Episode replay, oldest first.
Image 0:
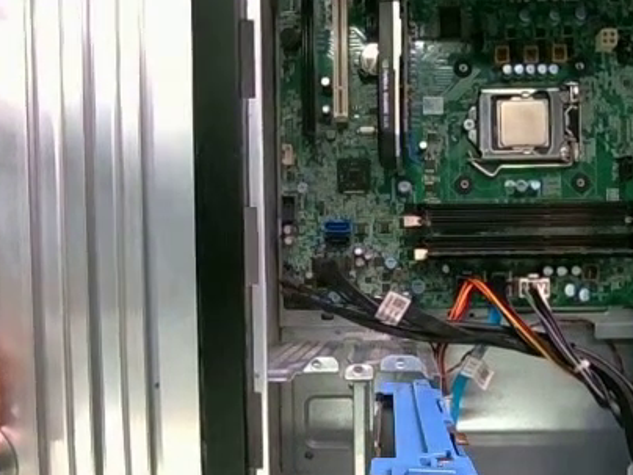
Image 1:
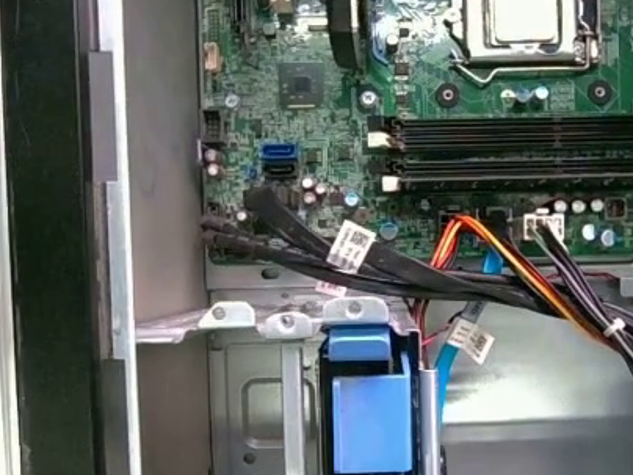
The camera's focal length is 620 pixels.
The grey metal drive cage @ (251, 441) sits 31.9cm from the camera.
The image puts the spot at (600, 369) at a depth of 30.8cm.
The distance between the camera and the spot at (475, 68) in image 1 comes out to 30.3cm.
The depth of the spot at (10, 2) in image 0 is 46.5cm.
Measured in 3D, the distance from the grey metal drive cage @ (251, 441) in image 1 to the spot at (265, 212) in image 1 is 13.0cm.
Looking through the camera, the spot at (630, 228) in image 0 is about 37.6cm away.
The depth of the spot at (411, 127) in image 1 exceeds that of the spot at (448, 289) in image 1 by 5.7cm.
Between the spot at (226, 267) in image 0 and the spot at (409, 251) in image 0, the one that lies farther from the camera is the spot at (409, 251) in image 0.
